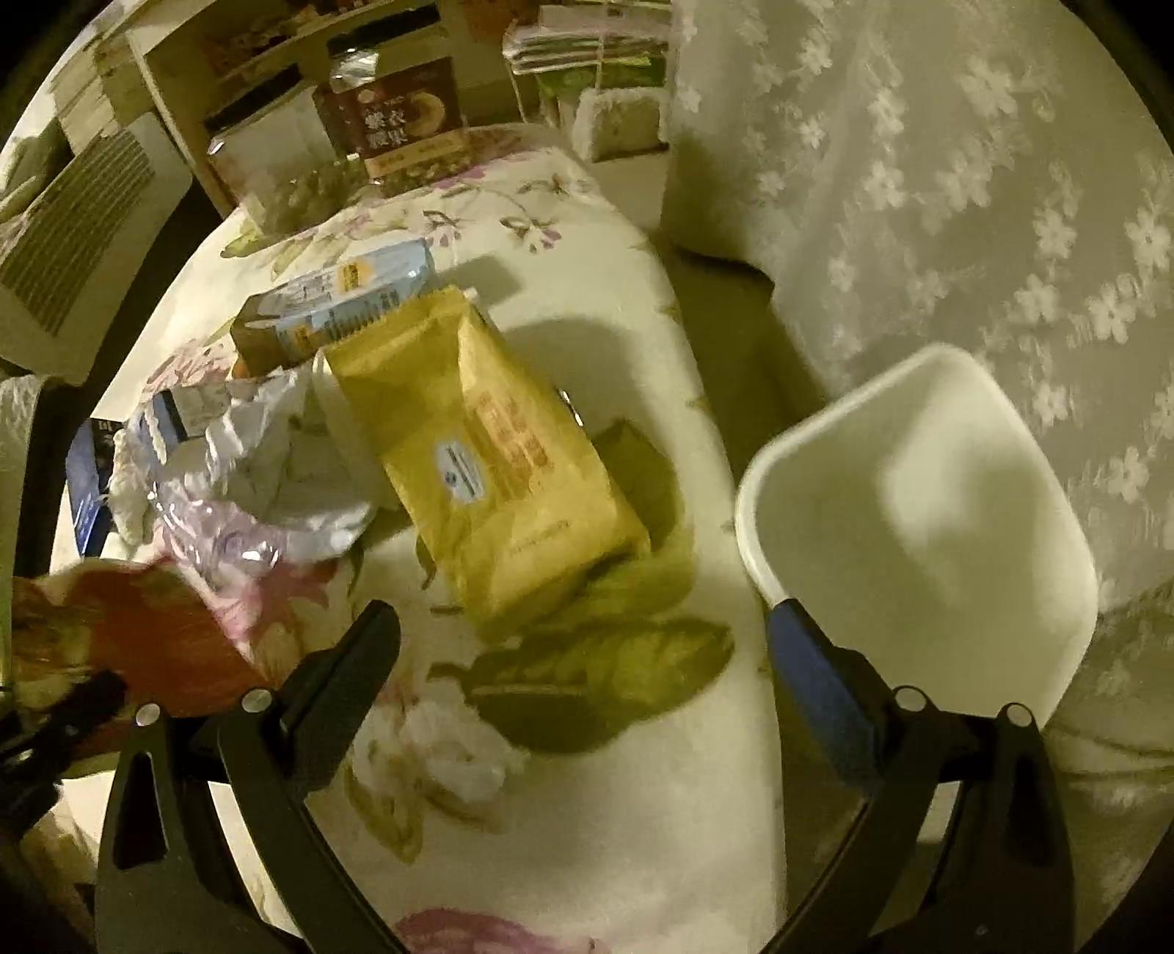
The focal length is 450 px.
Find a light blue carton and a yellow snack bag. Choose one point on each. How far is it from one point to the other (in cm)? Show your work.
Light blue carton: pixel (345, 301), depth ≈ 19.8 cm
Yellow snack bag: pixel (485, 456), depth ≈ 16.8 cm
Gap in the image plane ≈ 12.1 cm
Depth gap = 19.8 - 16.8 = 3.0 cm
Distance = √(gap in the image plane² + depth gap²) = √(12.1² + 3.0²) = 12.5 cm
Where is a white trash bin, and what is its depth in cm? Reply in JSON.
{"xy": [925, 514], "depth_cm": 28.1}
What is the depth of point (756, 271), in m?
0.571
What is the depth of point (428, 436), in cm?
16.5
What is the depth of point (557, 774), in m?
0.149
